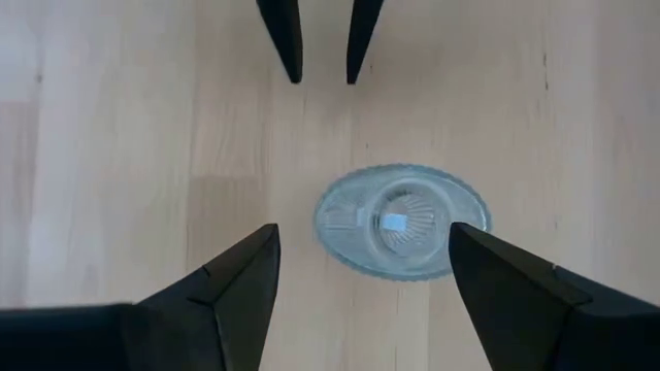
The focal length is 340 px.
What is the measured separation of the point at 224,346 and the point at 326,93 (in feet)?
0.521

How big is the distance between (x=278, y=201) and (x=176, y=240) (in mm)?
64

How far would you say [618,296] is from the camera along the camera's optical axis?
64 mm

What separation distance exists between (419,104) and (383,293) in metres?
0.110

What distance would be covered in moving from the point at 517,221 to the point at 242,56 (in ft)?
0.610

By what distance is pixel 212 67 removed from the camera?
0.653 ft

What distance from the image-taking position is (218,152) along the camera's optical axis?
0.644ft

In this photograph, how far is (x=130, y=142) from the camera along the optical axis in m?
0.198

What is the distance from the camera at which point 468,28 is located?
19.7 centimetres

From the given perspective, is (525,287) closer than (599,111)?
Yes

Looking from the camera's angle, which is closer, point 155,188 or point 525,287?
point 525,287

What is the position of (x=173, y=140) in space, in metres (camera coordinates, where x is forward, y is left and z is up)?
(0.197, 0.092, 0.027)

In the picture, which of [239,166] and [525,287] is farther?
[239,166]

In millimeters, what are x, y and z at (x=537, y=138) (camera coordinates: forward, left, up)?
(192, -120, 27)

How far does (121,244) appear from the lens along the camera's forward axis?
0.195 m

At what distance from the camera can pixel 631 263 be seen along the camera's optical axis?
0.187 metres

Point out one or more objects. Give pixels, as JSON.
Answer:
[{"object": "clear vase", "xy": [399, 223]}]

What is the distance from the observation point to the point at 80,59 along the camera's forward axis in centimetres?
20.2
